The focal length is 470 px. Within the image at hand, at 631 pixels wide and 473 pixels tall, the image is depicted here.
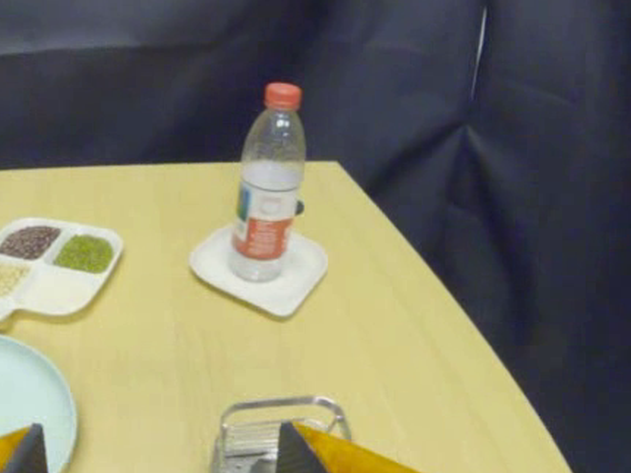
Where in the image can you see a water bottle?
[268, 189]

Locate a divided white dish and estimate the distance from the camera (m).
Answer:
(43,267), 0.443 m

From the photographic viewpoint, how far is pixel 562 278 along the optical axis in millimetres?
816

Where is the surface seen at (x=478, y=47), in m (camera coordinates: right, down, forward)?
(0.376, -0.442, 0.890)

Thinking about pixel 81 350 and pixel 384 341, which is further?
pixel 384 341

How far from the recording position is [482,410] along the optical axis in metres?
0.409

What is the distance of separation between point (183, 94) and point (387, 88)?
0.415 metres

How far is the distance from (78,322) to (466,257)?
86.1 centimetres

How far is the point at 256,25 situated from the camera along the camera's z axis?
793mm

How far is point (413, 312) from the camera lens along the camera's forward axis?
1.740ft

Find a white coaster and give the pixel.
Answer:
(300,274)

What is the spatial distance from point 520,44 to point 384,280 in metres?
0.647

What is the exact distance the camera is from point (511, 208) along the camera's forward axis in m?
0.922

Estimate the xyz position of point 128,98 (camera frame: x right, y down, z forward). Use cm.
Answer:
(-32.7, -29.0, 77.2)

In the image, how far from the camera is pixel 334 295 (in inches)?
21.03

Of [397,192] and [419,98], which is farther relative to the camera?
[397,192]

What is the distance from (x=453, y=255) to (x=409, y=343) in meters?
0.647

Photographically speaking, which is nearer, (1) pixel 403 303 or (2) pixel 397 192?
(1) pixel 403 303

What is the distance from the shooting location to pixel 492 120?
0.928 metres

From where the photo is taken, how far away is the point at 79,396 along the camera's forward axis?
0.334m
